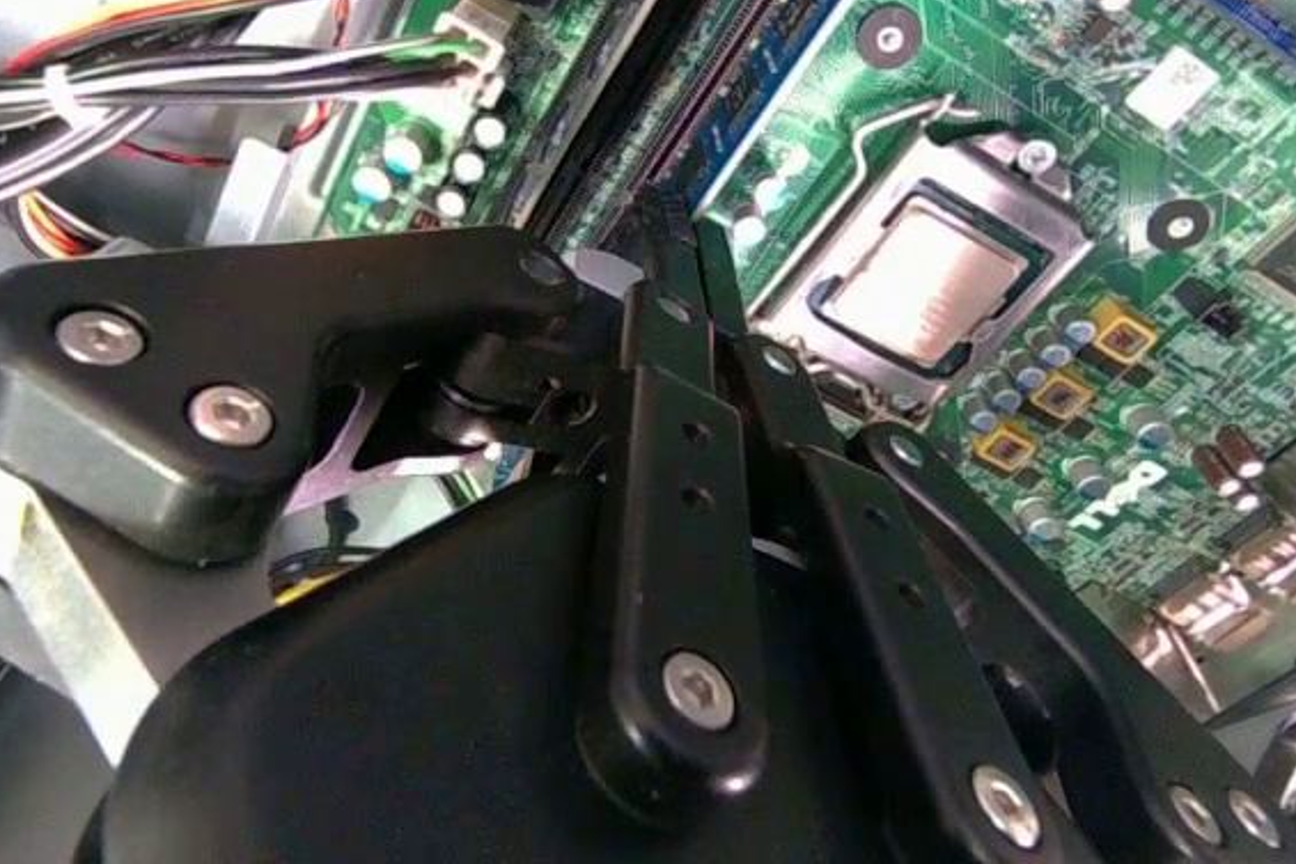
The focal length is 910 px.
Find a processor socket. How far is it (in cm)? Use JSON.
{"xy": [914, 280], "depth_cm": 19.0}
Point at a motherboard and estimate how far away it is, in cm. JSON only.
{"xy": [996, 90], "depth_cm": 17.3}
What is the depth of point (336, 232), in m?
0.202
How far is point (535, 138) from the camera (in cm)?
17.4
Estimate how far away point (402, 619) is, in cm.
6.8
